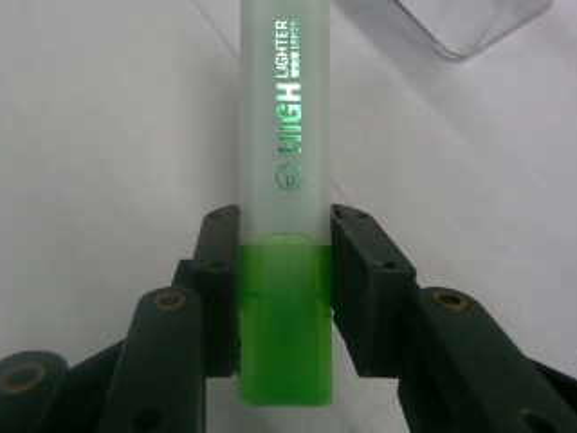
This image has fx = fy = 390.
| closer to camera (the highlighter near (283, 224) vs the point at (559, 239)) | highlighter near (283, 224) |
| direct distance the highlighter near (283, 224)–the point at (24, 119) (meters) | 0.135 |
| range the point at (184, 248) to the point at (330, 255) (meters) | 0.073 |
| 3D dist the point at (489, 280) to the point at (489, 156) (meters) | 0.048 |
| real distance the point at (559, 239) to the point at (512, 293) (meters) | 0.028 |
